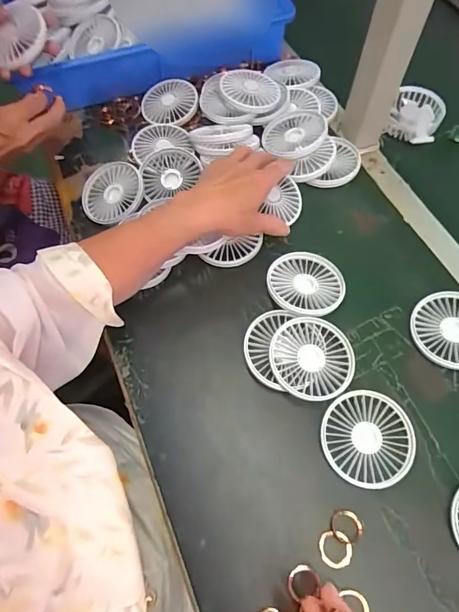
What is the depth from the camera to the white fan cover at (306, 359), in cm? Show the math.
Edge pixels: (269, 359), (355, 359)
True size across the line of sight ≈ 9.0 cm
Size in the image = 355 - 269 = 86 px
Focal length ≈ 410 px
Distance from the camera = focal length × true size / size in the image = 410 × 9.0 / 86 = 42.9 cm
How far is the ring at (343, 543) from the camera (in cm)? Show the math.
Edge pixels: (337, 530), (337, 570)
True size across the line of sight ≈ 3.5 cm
Size in the image = 570 - 530 = 40 px
Distance from the camera = focal length × true size / size in the image = 410 × 3.5 / 40 = 35.9 cm
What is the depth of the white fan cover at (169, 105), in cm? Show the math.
Edge pixels: (141, 102), (198, 102)
True size across the line of sight ≈ 8.6 cm
Size in the image = 198 - 141 = 57 px
Distance from the camera = focal length × true size / size in the image = 410 × 8.6 / 57 = 61.9 cm
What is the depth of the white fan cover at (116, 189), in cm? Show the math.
Edge pixels: (112, 161), (112, 225)
True size across the line of sight ≈ 8.6 cm
Size in the image = 225 - 161 = 64 px
Distance from the camera = focal length × true size / size in the image = 410 × 8.6 / 64 = 55.1 cm
